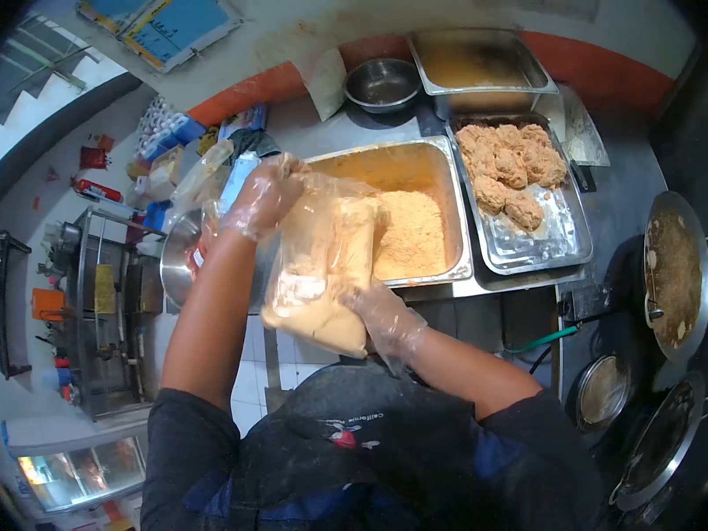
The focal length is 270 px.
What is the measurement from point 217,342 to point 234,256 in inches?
4.05

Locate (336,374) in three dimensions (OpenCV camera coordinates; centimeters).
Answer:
(-2.6, 16.0, 37.5)

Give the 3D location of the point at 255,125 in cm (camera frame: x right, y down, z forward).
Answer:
(-30.2, -42.7, 70.8)

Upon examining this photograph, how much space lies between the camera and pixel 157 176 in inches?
67.66

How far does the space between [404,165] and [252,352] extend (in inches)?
57.54

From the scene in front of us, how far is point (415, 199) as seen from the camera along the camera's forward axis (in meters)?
0.561

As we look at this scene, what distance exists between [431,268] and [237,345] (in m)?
0.394

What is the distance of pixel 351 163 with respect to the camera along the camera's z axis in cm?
51.2

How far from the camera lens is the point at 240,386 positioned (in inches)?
61.44

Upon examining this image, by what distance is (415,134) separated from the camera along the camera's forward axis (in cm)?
60.6

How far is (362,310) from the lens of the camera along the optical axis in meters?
0.321

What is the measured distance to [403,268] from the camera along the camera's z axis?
0.529 metres

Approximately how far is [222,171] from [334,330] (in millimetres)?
619

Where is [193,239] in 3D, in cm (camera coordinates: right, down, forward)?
(-46.1, -7.5, 67.8)

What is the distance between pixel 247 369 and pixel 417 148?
63.09 inches

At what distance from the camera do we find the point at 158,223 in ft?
6.124

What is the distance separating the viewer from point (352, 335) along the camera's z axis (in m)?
0.331
